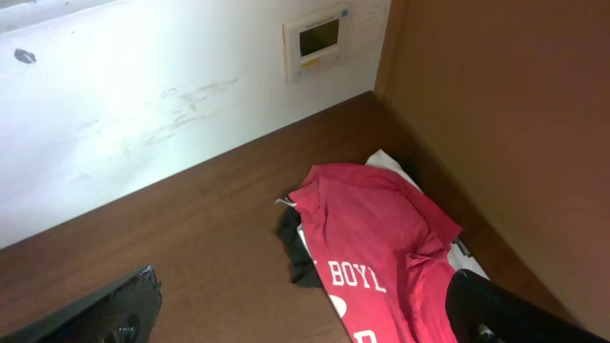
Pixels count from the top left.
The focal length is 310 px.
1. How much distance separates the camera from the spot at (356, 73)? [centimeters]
From the lens, the spot at (356, 73) is about 71.4 cm away.
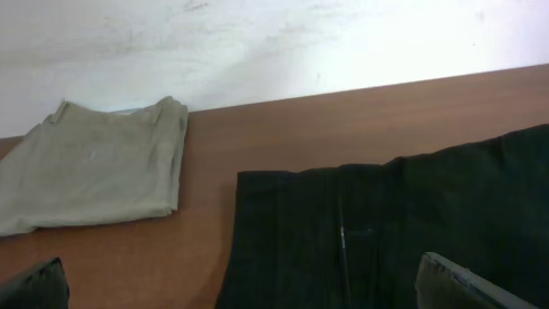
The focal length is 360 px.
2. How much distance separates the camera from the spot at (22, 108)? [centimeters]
From the lens, the spot at (22, 108) is about 57.8 cm away.
